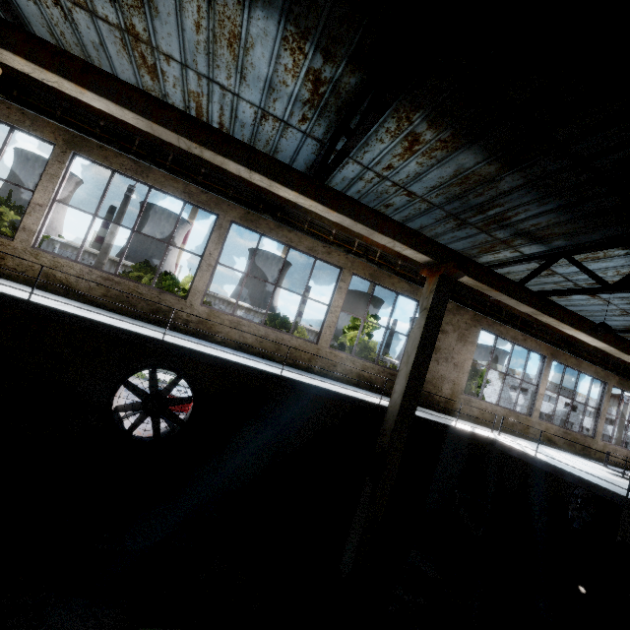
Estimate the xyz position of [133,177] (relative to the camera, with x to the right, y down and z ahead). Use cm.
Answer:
(-484, -366, 840)

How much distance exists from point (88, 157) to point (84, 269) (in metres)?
2.86

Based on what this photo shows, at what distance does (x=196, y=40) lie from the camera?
19.3 feet

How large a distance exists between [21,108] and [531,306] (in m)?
13.9

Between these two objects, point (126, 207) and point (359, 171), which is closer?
point (359, 171)

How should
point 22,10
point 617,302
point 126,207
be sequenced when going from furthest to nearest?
point 126,207 → point 617,302 → point 22,10

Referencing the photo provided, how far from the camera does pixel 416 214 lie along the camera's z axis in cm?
928

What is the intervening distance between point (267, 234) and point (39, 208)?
5586 millimetres

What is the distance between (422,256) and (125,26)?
768 centimetres

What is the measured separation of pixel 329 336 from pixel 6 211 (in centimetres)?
2533

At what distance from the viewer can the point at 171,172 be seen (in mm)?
8547

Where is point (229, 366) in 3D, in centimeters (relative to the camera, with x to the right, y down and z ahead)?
(-185, 112, 683)

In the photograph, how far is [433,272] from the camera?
313 inches

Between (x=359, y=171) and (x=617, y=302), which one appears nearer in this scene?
(x=359, y=171)

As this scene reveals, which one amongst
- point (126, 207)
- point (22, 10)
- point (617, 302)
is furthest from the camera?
point (126, 207)

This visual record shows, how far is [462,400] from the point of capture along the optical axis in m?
11.8

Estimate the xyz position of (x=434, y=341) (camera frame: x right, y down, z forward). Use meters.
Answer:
(2.92, 0.64, 7.68)

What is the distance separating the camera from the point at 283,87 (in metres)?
6.28

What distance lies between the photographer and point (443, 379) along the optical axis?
11508 mm

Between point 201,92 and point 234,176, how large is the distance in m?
2.26

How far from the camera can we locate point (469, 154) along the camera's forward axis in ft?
21.1

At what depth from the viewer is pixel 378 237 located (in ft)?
24.4

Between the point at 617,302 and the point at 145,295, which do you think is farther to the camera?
the point at 617,302
